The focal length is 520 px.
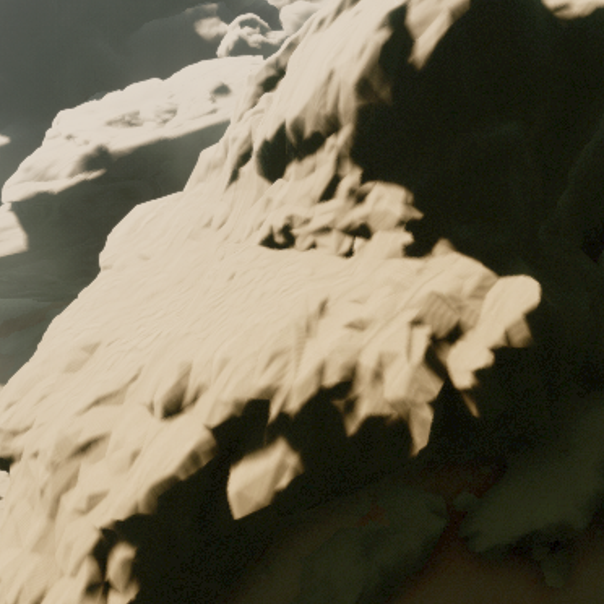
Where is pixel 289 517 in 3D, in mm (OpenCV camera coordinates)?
(-260, 5469, 12952)

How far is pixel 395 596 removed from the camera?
10892mm

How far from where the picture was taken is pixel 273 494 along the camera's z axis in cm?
1080

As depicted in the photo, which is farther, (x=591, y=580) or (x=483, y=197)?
(x=483, y=197)

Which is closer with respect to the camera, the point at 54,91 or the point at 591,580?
the point at 591,580

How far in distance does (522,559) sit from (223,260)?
11535 millimetres

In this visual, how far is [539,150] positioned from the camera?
42.3 feet

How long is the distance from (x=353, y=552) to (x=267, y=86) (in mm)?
16352

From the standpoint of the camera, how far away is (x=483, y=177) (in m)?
11.7

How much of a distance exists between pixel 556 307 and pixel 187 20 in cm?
7774

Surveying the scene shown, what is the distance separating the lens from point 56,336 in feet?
62.9

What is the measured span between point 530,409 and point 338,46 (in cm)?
1015

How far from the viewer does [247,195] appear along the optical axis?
18694 millimetres

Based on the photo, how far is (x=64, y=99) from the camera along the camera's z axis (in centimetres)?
7445

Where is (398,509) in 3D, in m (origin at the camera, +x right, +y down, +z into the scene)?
(2.30, 4.91, 11.75)

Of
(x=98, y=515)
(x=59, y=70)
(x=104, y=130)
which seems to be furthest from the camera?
(x=59, y=70)

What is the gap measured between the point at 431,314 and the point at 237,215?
994 centimetres

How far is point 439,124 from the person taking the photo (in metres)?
12.1

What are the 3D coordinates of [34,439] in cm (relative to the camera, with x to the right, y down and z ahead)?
(-749, 401, 1595)

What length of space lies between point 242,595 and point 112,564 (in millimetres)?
3116

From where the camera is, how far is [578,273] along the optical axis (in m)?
13.2

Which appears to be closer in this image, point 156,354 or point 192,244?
point 156,354

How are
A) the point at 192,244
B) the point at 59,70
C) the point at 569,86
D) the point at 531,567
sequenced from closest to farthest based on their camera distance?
the point at 531,567, the point at 569,86, the point at 192,244, the point at 59,70
